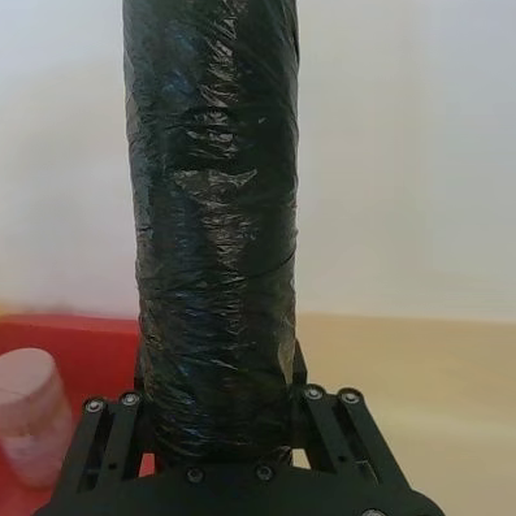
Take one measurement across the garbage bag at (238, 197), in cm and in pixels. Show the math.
Actual size ≈ 4.0 cm
Endpoints: (134, 201), (295, 196)
Size in the image = sqrt((295 - 134)^2 + (201 - 196)^2) = 161 px
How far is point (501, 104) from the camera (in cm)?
25.7
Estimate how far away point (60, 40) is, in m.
0.30
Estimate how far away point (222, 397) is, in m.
0.13
